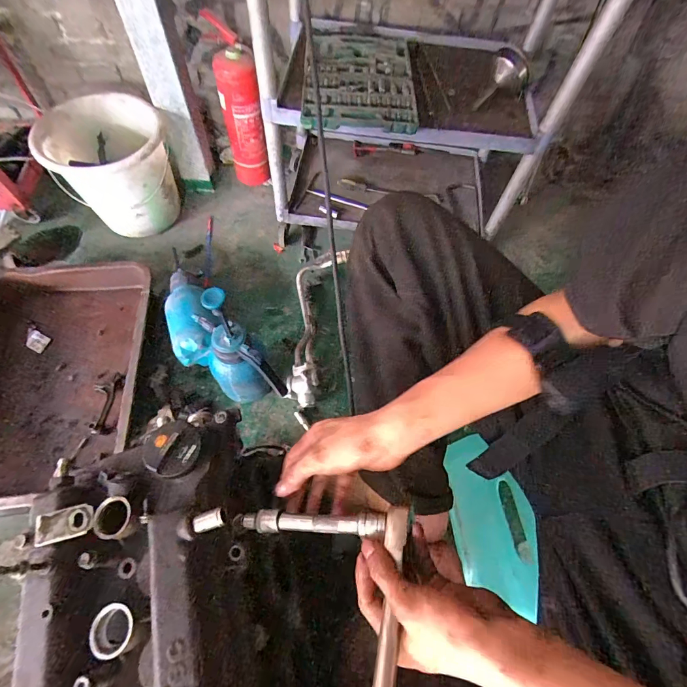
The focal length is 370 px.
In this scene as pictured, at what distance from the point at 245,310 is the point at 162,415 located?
0.402 metres

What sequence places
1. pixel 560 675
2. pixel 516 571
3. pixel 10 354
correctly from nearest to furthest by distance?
1. pixel 560 675
2. pixel 516 571
3. pixel 10 354

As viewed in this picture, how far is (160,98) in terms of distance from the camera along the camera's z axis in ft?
3.522

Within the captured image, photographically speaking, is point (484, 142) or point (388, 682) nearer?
point (388, 682)

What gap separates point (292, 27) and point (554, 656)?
1440 millimetres

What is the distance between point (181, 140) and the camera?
3.977 feet

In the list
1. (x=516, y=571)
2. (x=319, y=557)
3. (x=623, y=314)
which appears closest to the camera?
(x=623, y=314)

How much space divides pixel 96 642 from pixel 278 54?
1470mm

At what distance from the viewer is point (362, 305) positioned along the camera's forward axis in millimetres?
509

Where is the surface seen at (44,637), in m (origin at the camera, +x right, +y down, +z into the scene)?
(-0.240, 0.235, 0.310)

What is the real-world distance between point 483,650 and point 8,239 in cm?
148.4

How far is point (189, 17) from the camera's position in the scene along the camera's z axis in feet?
3.621

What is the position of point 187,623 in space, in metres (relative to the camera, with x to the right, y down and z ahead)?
(-0.129, 0.232, 0.318)

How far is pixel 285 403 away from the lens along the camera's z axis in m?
1.051

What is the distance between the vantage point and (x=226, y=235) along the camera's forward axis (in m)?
1.354

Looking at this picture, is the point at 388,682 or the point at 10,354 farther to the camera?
the point at 10,354

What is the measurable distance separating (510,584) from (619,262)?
55.9cm

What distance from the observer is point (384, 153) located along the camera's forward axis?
1492 millimetres

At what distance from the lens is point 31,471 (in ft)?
2.976

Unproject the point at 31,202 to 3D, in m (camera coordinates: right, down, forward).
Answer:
(-1.004, -0.454, 1.203)

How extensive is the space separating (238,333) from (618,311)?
0.683 metres

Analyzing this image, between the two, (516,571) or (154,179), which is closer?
(516,571)

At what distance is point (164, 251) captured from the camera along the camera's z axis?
4.380 feet
